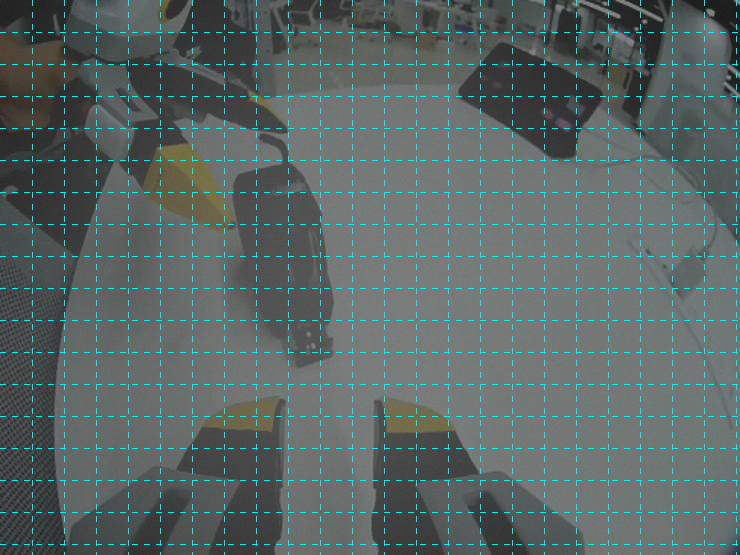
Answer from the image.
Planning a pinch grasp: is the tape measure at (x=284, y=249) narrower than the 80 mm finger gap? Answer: yes
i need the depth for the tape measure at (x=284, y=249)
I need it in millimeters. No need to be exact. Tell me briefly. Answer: Looking through the camera, the tape measure at (x=284, y=249) is about 175 mm away.
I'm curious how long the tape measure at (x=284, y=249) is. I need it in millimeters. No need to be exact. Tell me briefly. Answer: Lengthwise, the tape measure at (x=284, y=249) comes in at around 121 mm.
